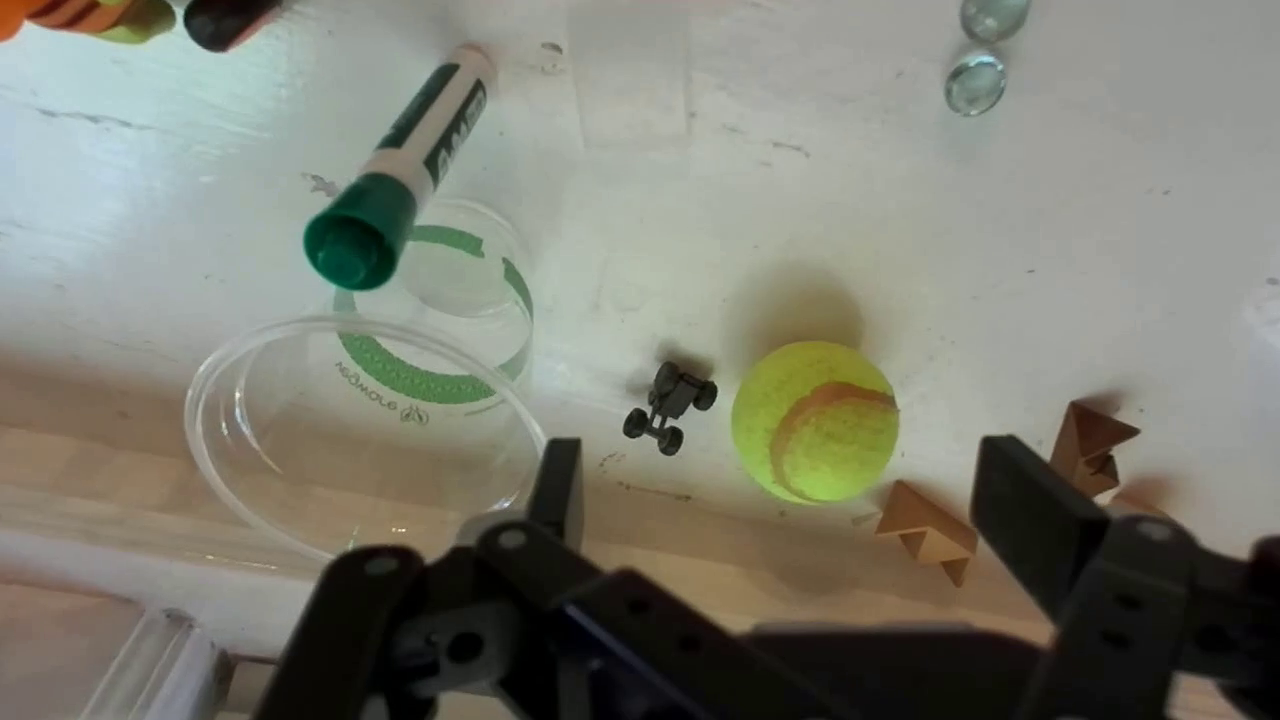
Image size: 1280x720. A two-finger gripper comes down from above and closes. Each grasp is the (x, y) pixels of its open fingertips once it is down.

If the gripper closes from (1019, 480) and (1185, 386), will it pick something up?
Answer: Yes

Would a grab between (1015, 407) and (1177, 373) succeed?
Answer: No

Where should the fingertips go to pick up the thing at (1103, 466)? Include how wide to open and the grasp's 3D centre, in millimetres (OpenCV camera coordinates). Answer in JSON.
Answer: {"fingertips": [[1010, 446], [1161, 431]], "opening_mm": 63, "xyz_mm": [194, 33, 324]}

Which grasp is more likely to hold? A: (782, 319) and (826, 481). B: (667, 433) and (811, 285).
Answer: A

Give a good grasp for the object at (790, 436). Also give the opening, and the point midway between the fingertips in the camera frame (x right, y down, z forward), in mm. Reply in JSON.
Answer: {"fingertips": [[707, 451], [923, 361]], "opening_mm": 90, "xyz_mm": [63, 17, 282]}

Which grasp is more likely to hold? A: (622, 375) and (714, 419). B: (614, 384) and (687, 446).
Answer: B

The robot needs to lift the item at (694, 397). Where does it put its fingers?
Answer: [[617, 351], [693, 450]]

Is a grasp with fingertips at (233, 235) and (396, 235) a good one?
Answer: No

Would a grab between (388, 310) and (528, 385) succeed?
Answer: No

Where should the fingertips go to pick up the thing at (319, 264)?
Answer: [[304, 136], [468, 245]]

